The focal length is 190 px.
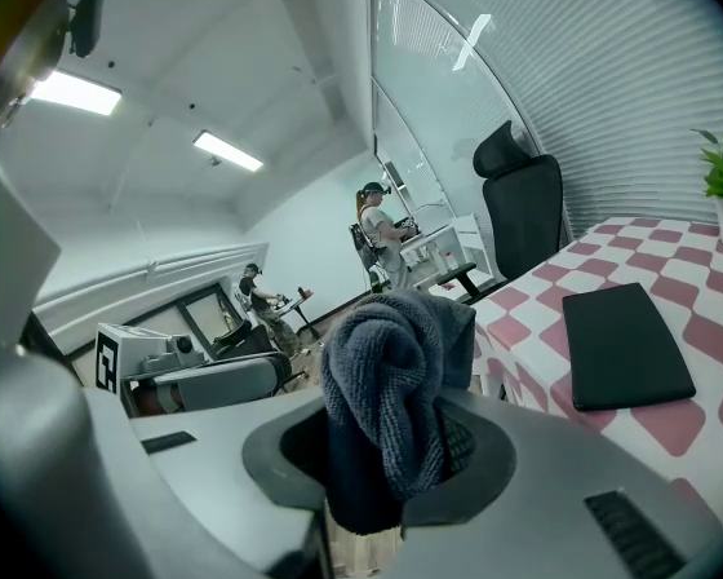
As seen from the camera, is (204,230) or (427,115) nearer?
(427,115)

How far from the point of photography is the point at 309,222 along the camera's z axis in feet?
11.878

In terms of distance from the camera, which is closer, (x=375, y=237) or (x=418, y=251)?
(x=375, y=237)

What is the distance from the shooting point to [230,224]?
3417 millimetres

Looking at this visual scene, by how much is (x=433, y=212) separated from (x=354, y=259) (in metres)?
2.232

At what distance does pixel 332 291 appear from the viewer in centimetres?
390.8

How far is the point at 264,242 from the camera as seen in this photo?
145.23 inches

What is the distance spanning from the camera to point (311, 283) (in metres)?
3.893

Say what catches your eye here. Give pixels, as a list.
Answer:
- notebook (626, 341)
- cloth (397, 367)

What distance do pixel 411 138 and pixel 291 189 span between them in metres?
2.763

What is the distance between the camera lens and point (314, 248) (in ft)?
12.230

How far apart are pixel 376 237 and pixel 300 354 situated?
7.219 feet

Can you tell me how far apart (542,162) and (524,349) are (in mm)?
649

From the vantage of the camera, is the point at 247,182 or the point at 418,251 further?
the point at 247,182

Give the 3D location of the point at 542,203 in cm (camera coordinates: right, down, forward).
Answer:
(63.5, -30.4, 48.3)

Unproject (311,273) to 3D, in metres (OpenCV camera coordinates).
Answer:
(-0.996, -0.319, 3.843)

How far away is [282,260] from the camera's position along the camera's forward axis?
3.814m

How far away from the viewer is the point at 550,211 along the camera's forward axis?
45.8 cm
